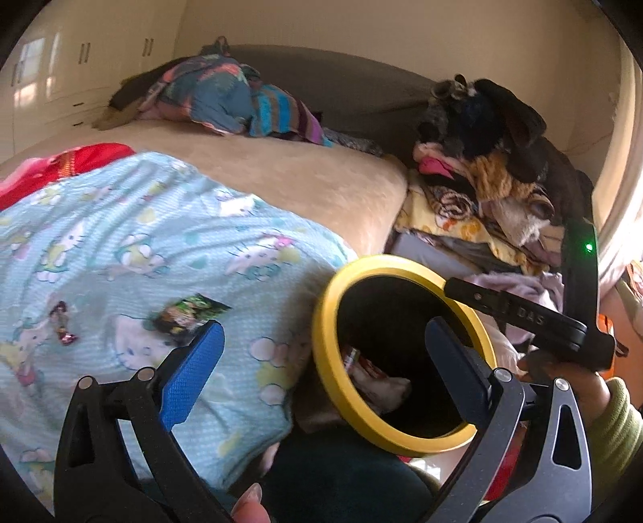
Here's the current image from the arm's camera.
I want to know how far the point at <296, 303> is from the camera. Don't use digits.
Eleven inches.
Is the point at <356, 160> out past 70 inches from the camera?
No.
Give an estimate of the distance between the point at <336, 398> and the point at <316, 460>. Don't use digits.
Three inches.
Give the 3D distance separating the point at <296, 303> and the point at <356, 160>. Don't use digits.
Thirty-six inches.
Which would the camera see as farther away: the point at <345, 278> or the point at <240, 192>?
The point at <240, 192>.
